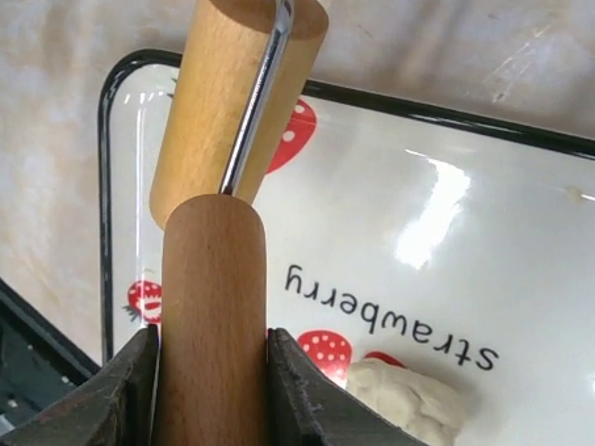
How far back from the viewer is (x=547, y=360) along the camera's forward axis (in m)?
0.25

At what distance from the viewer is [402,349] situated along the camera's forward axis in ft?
0.92

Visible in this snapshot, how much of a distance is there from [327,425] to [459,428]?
0.19 m

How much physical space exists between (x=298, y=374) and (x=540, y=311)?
167 millimetres

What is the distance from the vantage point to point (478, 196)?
0.791 feet

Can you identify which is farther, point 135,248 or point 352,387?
point 135,248

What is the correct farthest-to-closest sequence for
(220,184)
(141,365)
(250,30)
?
(220,184), (250,30), (141,365)

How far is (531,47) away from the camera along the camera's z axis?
221mm

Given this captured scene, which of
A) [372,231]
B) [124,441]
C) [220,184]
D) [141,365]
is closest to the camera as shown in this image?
[124,441]

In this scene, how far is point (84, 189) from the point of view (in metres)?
0.36

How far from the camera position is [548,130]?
21.2 centimetres

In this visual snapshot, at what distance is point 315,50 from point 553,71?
96 millimetres

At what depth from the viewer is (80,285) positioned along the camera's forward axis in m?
0.40

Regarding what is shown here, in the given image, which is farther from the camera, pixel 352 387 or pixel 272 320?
pixel 272 320

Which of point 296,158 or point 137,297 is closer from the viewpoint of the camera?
point 296,158

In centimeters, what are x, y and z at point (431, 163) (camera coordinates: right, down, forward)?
(5.5, -2.4, 24.6)

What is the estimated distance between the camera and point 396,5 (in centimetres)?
23.9

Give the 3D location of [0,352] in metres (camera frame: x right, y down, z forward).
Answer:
(-0.267, 0.116, 0.477)

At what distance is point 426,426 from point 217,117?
0.17 metres

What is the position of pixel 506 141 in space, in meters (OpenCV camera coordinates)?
(0.075, -0.029, 0.218)

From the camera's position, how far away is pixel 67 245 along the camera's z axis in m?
0.39

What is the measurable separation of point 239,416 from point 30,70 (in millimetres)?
323

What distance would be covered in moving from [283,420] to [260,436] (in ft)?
0.06
